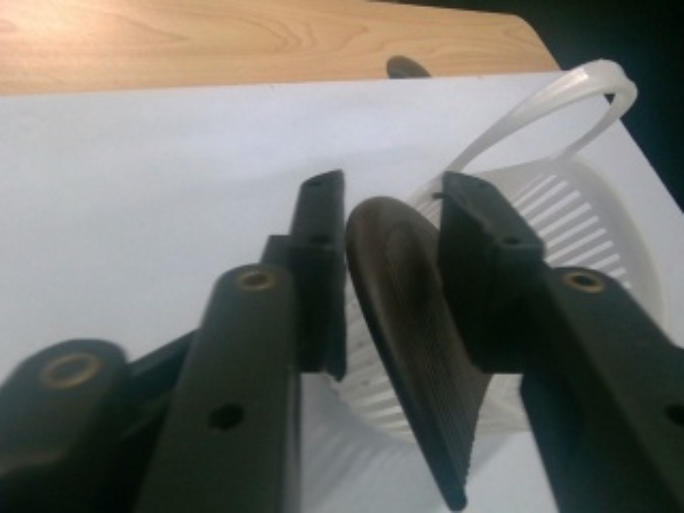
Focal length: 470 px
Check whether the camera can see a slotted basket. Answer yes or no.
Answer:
yes
